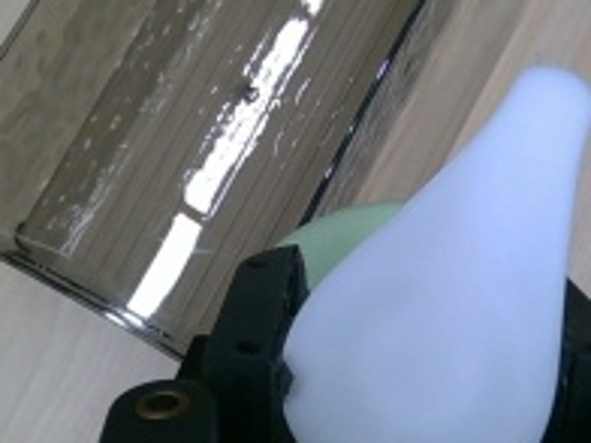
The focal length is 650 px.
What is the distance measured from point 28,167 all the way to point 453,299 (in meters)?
0.301

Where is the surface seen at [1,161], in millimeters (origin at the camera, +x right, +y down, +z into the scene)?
(-138, -28, 319)

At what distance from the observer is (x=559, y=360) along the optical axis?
0.275 ft

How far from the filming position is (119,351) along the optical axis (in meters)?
0.330

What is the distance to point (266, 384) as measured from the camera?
0.262 ft

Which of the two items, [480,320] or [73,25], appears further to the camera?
[73,25]

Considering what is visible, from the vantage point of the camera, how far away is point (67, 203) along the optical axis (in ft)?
1.155

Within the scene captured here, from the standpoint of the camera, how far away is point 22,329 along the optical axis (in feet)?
1.112

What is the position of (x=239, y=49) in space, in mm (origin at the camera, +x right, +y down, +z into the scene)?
(-29, -92, 362)

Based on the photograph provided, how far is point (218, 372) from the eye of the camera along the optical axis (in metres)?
0.081

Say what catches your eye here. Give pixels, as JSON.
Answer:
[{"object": "bin", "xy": [58, 260]}]

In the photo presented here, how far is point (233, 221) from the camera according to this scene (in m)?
0.339

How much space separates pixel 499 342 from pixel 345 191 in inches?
8.49

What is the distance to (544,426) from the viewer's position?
8.2 centimetres

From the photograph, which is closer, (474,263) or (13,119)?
(474,263)

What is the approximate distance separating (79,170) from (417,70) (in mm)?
185

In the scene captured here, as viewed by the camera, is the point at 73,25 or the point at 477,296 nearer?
the point at 477,296

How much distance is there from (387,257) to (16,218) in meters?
0.301
